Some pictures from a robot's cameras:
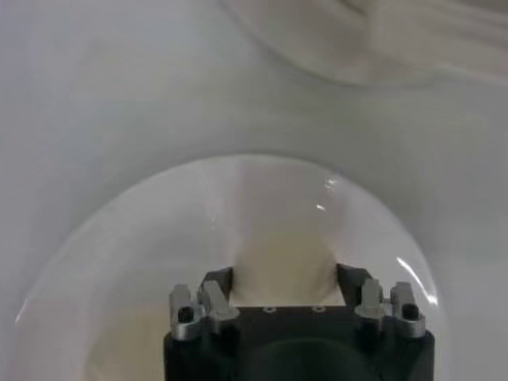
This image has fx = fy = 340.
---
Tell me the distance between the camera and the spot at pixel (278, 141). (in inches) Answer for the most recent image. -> 10.4
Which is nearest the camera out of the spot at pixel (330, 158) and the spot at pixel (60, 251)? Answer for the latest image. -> spot at pixel (60, 251)
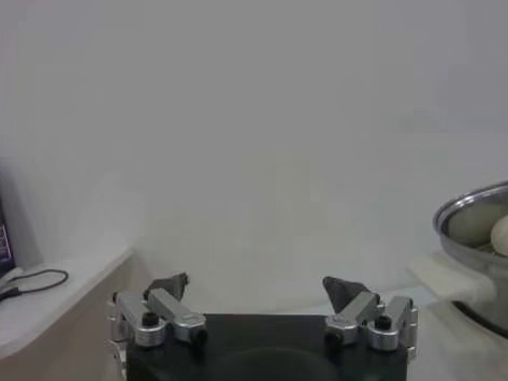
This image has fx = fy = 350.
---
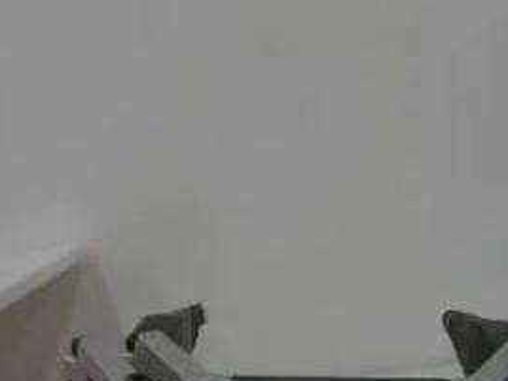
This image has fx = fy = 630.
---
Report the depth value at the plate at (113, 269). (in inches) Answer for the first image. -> 9.0
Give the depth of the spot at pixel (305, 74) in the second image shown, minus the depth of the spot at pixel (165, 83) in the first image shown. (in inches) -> 15.8
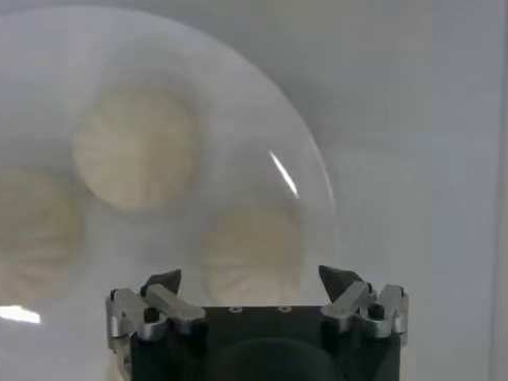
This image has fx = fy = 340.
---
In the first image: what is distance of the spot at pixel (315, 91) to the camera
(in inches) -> 10.7
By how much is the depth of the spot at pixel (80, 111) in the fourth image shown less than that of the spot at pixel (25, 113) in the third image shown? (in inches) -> 22.3
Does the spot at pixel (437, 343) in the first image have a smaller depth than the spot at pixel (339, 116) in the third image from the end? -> yes
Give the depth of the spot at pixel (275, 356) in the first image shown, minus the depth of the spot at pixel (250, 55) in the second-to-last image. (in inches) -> -23.3
